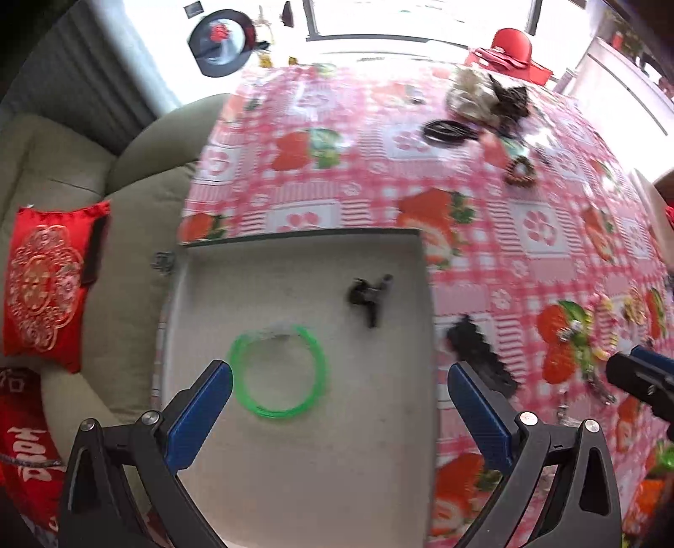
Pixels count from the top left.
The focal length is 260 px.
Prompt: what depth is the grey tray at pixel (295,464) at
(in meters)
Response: 0.165 m.

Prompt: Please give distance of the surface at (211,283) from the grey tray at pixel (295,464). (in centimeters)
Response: 17.4 cm.

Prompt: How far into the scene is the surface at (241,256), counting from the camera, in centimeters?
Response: 21.8 cm.

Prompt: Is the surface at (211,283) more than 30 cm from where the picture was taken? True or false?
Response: False.

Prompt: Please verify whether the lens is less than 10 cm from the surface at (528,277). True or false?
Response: False.

